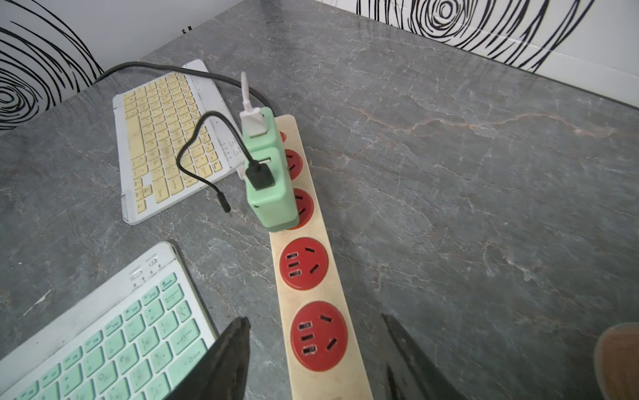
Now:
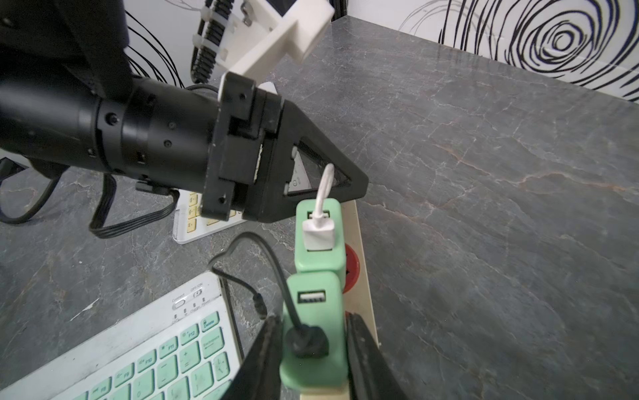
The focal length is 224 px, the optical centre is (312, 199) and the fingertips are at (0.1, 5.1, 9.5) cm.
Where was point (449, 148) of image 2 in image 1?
[361, 109]
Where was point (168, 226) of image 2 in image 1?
[112, 213]
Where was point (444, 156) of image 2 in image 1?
[357, 116]
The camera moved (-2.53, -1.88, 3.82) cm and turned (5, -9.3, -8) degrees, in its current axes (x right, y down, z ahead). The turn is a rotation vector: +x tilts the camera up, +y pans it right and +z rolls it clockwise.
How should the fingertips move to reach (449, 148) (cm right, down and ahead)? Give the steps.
Match in image 1: (361, 109)
Lens distortion: small
With the camera's turn undone = (361, 109) rotated by (-5, 9.3, 8) degrees = (410, 137)
Parallax in x = 410 − 449 = -39 px
Pixels from centre = 410 − 312 = 98 px
Depth = (focal length × move right − pixels from centre × move ahead) / parallax = (224 × (-2.53) − 98 × 3.82) / (-39) = (-566.72 − 374.36) / (-39) = -941.08 / (-39) = 24.1 cm
Right of the camera ≈ 14.7 cm
Down from the camera ≈ -5.1 cm
Offset = (right, down, depth) − fingertips = (14.7, -5.1, 24.1) − (0.1, 5.1, 9.5) = (14.6, -10.2, 14.6) cm
Between the fingers? no
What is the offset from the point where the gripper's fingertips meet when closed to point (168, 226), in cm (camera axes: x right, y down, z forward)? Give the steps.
Match in image 1: (112, 213)
Lens distortion: small
With the camera's turn undone = (112, 213) rotated by (-5, 9.3, 8) degrees = (168, 207)
Parallax in y = 207 − 226 = -19 px
Pixels from centre = 207 − 199 = 8 px
Depth = (focal length × move down − pixels from centre × move ahead) / parallax = (224 × (-1.88) − 8 × 3.82) / (-19) = (-421.12 − 30.56) / (-19) = -451.68 / (-19) = 23.8 cm
Right of the camera ≈ -15.4 cm
Down from the camera ≈ 2.7 cm
Offset = (right, down, depth) − fingertips = (-15.4, 2.7, 23.8) − (0.1, 5.1, 9.5) = (-15.5, -2.4, 14.3) cm
Between the fingers? no
